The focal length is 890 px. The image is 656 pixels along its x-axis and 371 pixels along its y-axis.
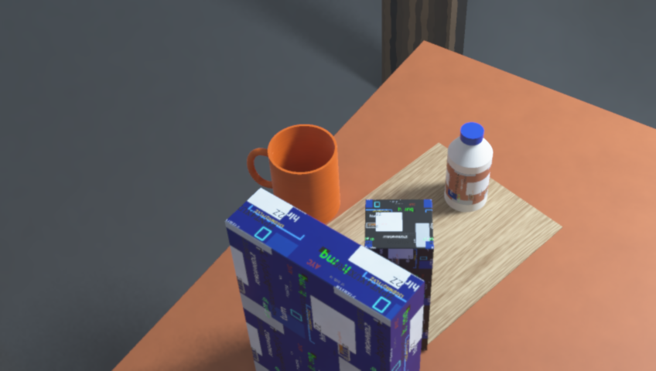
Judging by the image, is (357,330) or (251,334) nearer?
(357,330)

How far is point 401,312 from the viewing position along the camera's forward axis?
30.90 inches

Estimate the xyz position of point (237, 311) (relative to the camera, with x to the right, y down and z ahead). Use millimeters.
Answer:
(-114, 160, 1128)

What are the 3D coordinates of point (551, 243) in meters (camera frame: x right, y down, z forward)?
(0.294, 0.077, 1.176)

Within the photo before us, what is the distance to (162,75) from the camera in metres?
2.860

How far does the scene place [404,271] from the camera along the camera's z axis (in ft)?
2.642

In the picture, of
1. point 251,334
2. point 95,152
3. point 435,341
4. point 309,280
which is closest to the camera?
point 309,280

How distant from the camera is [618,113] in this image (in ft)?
8.683

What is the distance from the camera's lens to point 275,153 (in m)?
1.197

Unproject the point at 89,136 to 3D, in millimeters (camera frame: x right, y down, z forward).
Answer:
(-719, -148, 2688)

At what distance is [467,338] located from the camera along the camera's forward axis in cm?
108.6

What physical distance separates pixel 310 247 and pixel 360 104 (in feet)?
6.310

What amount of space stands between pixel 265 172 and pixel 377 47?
63.9 centimetres

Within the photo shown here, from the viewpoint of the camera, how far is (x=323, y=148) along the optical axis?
1.211m

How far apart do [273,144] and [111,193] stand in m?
1.453

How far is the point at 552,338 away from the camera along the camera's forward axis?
3.542ft

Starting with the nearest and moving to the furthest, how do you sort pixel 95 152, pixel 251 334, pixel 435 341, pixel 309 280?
pixel 309 280
pixel 251 334
pixel 435 341
pixel 95 152

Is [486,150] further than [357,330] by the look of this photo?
Yes

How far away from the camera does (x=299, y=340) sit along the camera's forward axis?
3.029 ft

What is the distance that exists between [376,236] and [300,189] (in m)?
0.237

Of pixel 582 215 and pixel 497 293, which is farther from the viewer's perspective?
pixel 582 215

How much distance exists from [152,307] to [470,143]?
1.334m

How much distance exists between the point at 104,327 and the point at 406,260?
1460 mm
